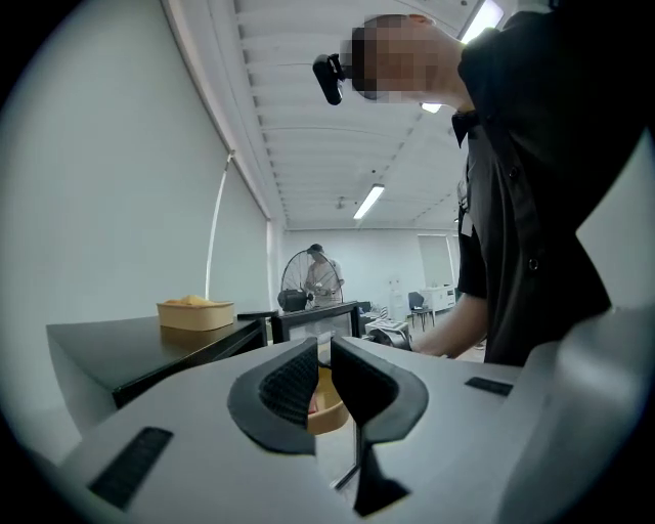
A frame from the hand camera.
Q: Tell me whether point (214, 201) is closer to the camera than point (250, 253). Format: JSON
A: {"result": true}
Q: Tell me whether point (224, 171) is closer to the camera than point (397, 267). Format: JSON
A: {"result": true}
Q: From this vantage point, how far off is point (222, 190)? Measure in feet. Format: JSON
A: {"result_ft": 4.1}
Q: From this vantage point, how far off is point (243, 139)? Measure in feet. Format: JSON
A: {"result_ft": 4.0}
